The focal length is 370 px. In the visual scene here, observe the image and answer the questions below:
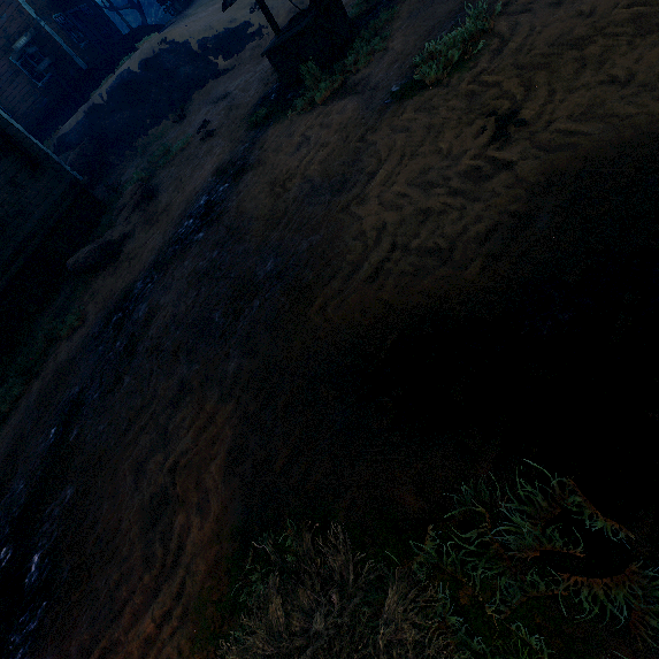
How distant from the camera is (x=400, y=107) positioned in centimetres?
475

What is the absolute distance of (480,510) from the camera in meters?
1.75

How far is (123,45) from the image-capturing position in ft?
71.5

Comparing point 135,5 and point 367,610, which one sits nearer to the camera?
point 367,610

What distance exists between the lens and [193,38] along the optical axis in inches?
589

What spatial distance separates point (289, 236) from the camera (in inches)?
179

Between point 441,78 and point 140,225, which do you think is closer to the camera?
point 441,78

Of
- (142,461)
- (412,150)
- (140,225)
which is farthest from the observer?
(140,225)

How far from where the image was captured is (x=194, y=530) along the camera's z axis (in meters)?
2.75

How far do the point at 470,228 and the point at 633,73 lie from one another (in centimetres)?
178

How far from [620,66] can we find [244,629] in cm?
491

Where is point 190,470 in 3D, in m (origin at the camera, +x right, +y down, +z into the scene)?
(-1.21, 1.23, 3.18)

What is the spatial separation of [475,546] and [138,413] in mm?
3851

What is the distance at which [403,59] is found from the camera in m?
5.55

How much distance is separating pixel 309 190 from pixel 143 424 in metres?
3.52

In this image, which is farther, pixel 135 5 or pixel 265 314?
pixel 135 5

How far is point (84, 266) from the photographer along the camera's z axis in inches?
340

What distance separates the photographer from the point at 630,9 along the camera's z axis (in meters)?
3.36

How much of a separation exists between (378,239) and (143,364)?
11.5 feet

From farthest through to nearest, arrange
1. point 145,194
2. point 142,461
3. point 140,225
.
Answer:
1. point 145,194
2. point 140,225
3. point 142,461

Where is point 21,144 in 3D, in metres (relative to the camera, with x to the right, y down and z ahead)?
(-9.13, -5.48, 10.99)

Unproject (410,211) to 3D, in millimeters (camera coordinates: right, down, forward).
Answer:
(747, -1095, 3431)

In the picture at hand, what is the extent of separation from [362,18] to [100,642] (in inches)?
444
